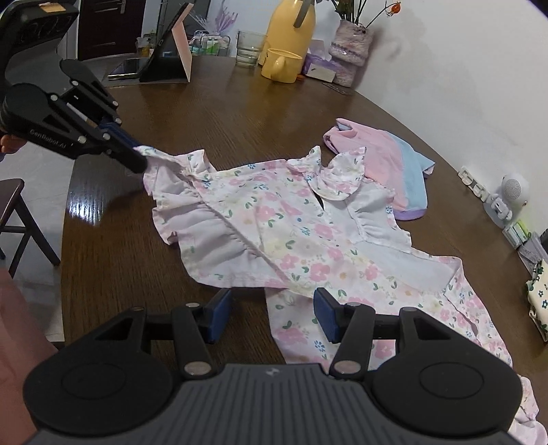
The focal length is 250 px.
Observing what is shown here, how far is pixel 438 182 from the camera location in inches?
17.30

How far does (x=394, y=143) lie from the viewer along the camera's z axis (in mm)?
400

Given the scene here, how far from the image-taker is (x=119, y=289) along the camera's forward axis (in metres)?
0.16

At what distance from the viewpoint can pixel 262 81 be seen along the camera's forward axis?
0.55 metres

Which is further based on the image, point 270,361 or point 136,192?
point 136,192

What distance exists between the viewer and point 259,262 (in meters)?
0.17

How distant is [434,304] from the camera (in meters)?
0.21

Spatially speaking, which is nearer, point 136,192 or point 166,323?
point 166,323

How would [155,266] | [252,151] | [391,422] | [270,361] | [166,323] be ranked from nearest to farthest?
[391,422], [166,323], [270,361], [155,266], [252,151]

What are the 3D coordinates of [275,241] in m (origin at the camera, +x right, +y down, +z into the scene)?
(0.000, 0.008, 0.214)

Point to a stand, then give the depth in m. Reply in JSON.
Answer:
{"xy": [171, 51], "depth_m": 0.395}

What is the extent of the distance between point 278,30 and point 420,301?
752 mm

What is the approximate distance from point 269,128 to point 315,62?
1.656 ft

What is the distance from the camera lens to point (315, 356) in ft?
0.52

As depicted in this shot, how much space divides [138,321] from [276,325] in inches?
4.35

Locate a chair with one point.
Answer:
(17,219)

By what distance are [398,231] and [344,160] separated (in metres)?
0.11

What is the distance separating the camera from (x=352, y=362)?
5.8cm

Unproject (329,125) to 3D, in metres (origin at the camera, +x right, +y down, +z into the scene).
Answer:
(0.104, -0.202, 0.451)

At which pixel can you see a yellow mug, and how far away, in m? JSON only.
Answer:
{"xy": [281, 65], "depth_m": 0.519}

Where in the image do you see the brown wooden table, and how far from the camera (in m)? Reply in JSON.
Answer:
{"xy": [205, 102], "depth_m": 0.394}
